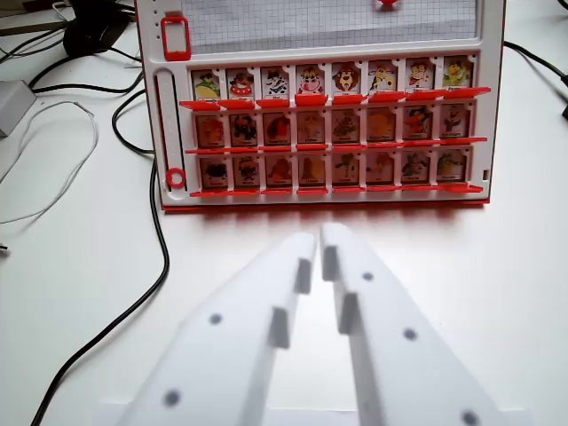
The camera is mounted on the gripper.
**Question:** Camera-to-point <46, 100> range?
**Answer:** ~42.6 centimetres

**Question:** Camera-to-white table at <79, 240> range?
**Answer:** ~29.3 centimetres

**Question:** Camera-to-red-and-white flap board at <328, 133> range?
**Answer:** ~27.8 centimetres

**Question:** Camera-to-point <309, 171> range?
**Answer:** ~29.0 centimetres

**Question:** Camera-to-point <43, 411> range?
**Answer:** ~21.2 centimetres

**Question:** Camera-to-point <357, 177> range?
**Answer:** ~29.0 centimetres

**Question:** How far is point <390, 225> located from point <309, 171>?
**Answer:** ~9.0 centimetres

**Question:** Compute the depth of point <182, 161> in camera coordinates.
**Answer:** ~29.2 centimetres

